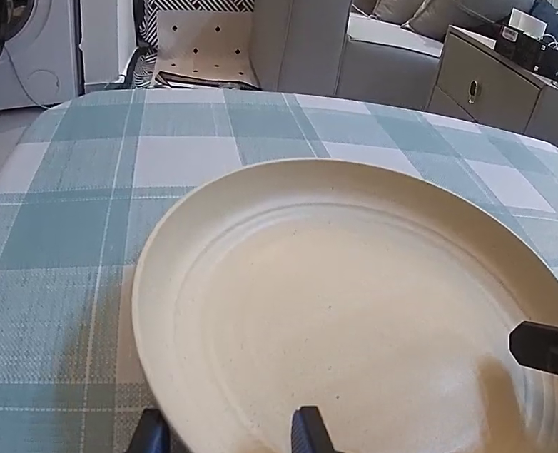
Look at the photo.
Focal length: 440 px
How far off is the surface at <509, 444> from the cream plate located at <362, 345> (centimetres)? 7.6 cm
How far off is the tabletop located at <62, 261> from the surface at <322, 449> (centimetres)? 17.9 cm
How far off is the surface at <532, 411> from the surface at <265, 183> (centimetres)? 16.4 cm
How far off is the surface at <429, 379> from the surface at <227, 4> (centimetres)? 198.1 cm
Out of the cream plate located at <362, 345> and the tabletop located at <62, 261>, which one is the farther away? the tabletop
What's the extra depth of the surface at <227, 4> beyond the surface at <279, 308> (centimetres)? 162.5 cm
